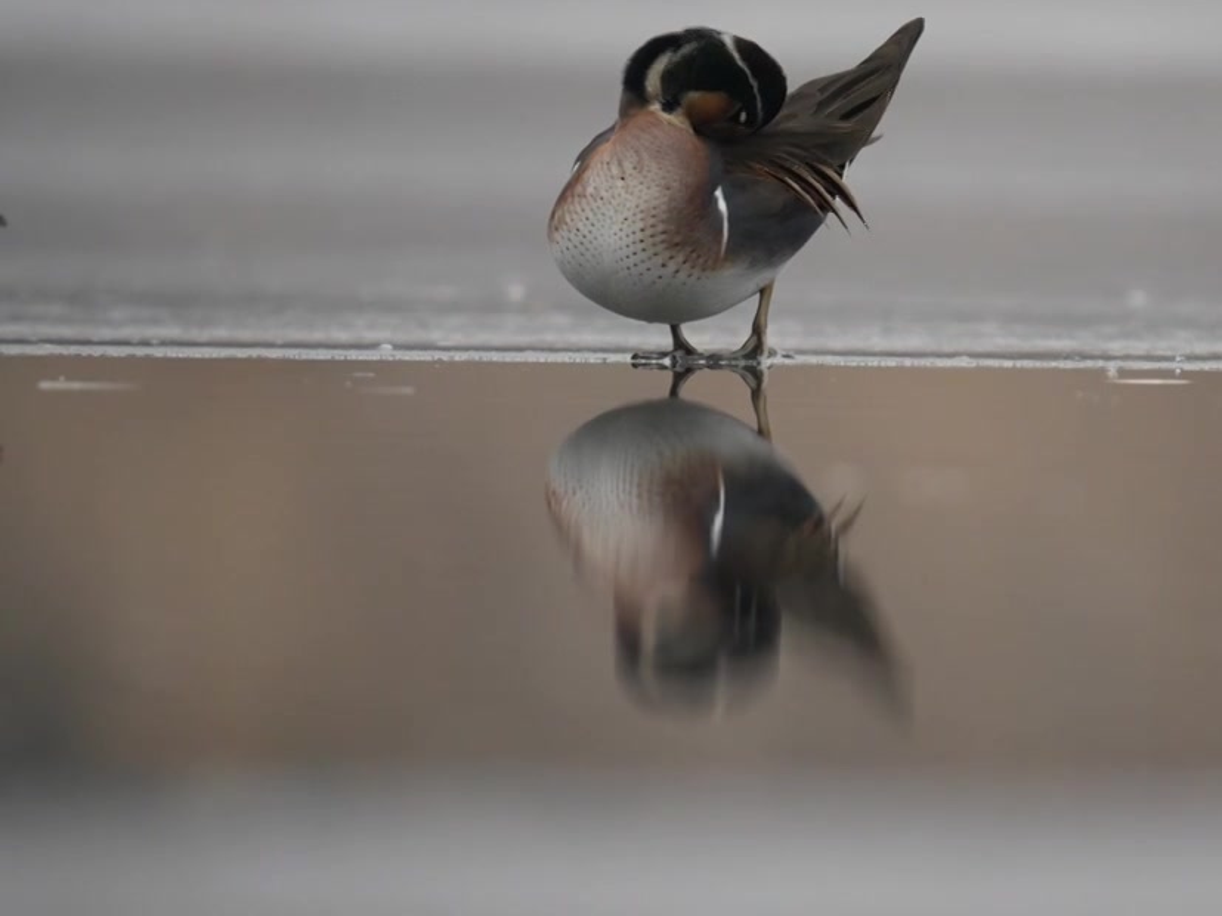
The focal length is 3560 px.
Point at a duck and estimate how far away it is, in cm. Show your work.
Location: (714, 178)
Edge pixels: (585, 296), (922, 19)
Span in pixels = √((922 - 585)² + (296 - 19)²) = 436 px
Physical span ≈ 25.0 cm
Distance = focal length × physical span / span in pixels = 3560 × 25.0 / 436 = 204.1 cm
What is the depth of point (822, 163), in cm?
209.4
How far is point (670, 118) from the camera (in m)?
2.04
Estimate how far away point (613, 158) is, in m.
2.03
